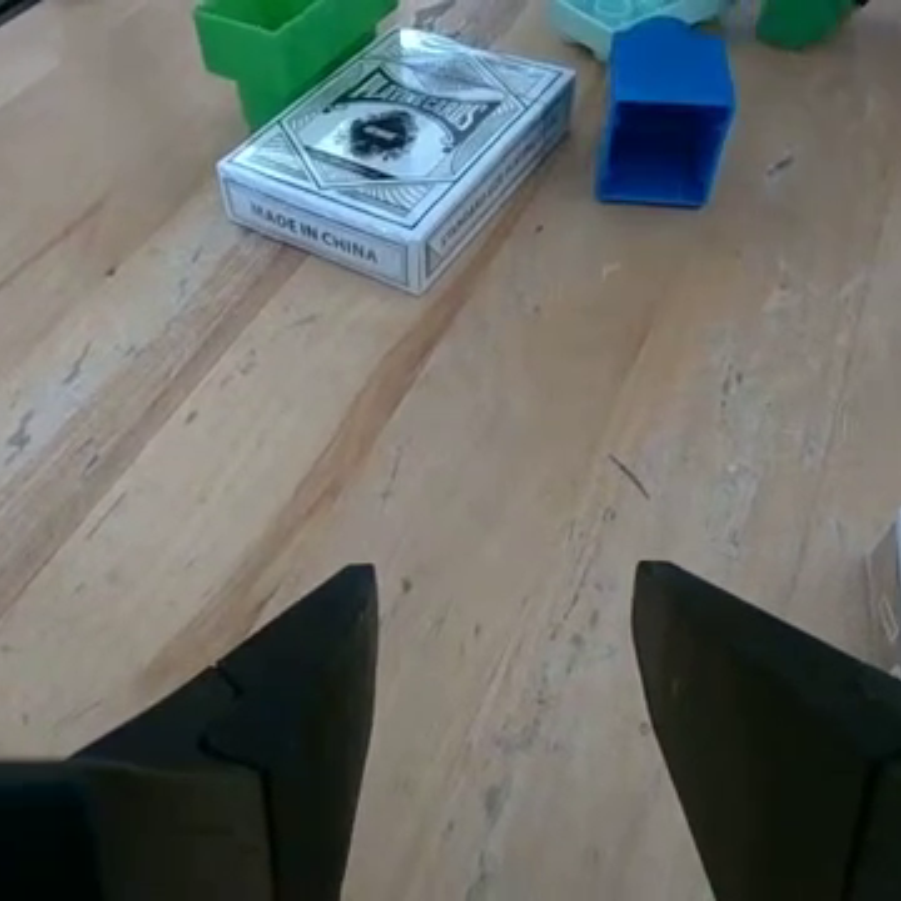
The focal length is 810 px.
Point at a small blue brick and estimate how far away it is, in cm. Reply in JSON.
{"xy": [674, 96], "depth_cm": 20.8}
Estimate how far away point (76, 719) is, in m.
0.15
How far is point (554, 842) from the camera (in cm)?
13.2
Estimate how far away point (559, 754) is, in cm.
14.0
